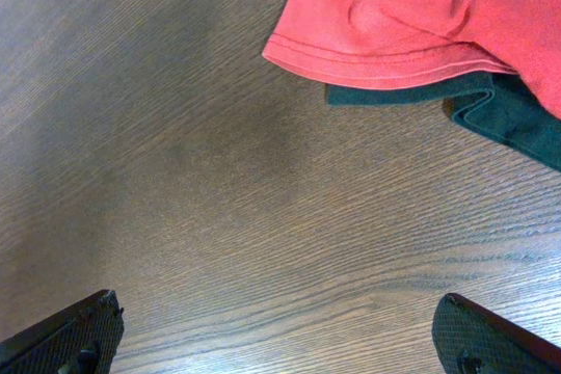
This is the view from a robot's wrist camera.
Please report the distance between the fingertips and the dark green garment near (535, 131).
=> 17.6cm
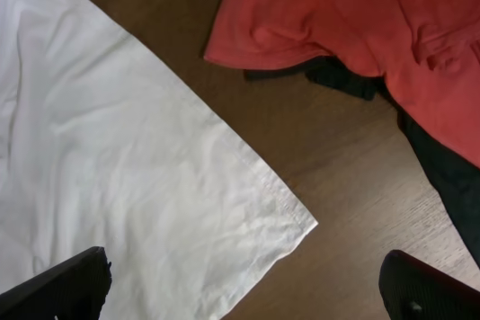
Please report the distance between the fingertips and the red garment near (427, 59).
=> 35.0cm
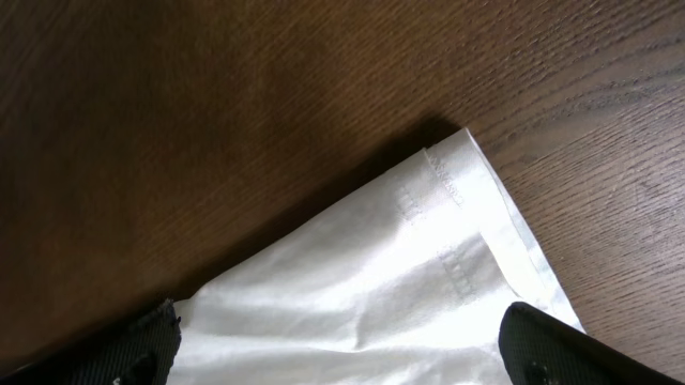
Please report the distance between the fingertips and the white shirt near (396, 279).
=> 7.5cm
